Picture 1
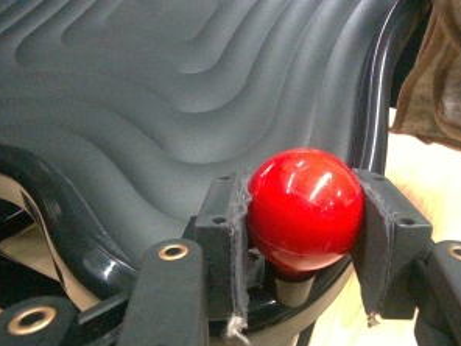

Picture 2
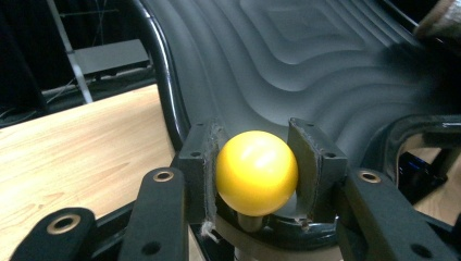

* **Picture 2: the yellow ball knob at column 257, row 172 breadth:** 0.032m
